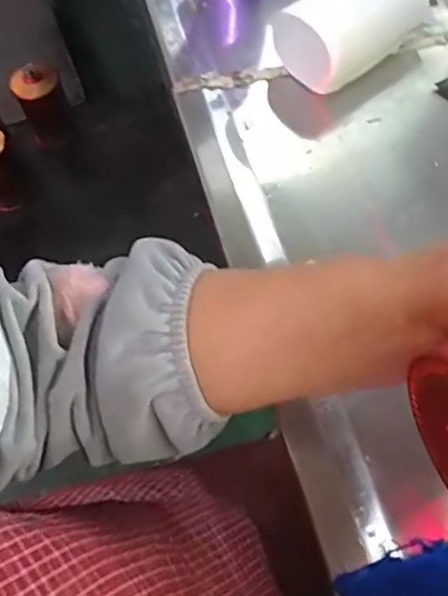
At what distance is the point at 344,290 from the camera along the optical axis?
248 millimetres

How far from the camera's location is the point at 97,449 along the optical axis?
1.049 ft

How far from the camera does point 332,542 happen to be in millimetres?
409

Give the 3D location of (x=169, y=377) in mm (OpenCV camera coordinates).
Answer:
(-25, 36, 280)

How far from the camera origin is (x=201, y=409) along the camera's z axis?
29.2cm

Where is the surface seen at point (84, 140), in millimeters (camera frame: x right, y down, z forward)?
(-302, -352, 1240)

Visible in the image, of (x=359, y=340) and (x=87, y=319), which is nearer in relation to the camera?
(x=359, y=340)

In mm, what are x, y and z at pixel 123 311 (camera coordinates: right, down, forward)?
(-47, 4, 279)

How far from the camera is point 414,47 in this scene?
513 mm

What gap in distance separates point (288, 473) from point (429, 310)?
23.7cm

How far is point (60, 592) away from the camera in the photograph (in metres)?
0.228

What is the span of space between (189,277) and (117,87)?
1.116 m

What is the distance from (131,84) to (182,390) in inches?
42.64

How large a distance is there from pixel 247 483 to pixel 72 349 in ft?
0.707

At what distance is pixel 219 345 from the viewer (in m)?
0.271

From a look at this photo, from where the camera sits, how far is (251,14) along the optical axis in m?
0.586

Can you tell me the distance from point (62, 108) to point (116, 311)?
42.12 inches

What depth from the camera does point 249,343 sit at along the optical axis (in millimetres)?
267

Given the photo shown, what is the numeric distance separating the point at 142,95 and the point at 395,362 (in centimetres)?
110.8
